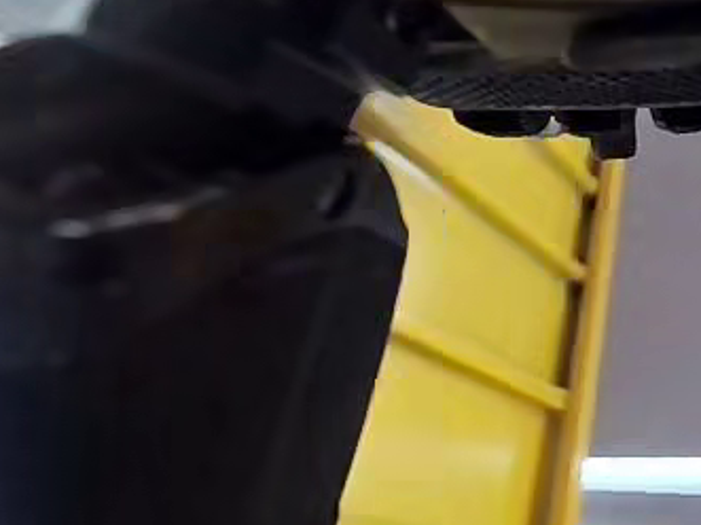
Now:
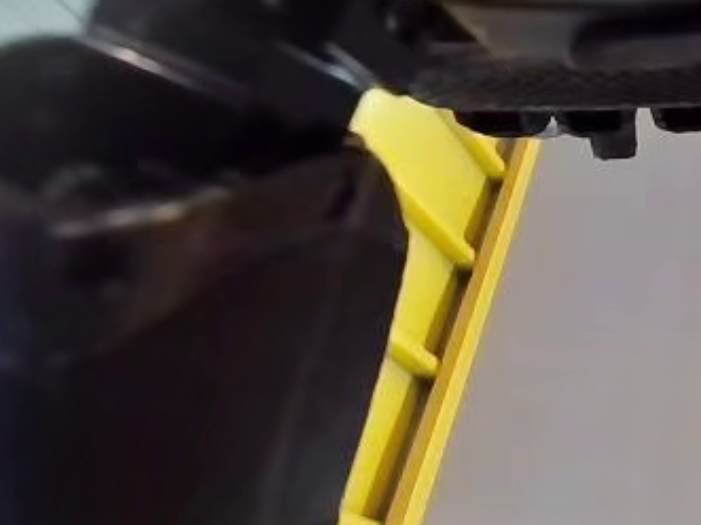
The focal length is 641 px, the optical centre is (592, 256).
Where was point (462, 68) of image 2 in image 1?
on the gripper
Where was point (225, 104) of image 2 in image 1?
on the gripper
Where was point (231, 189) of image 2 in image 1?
on the gripper
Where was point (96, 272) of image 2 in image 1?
on the gripper
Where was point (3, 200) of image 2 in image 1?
on the gripper
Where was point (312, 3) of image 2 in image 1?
on the gripper
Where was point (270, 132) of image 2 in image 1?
on the gripper
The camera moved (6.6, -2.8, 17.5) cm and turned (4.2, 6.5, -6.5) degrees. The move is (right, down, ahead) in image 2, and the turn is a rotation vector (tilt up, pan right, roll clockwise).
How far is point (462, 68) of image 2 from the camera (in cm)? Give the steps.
Same point in image 1: it moves with the camera, so can't triangulate
Estimated depth: about 7.6 cm
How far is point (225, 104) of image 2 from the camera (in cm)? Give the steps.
Same point in image 1: it moves with the camera, so can't triangulate
Estimated depth: about 5.6 cm
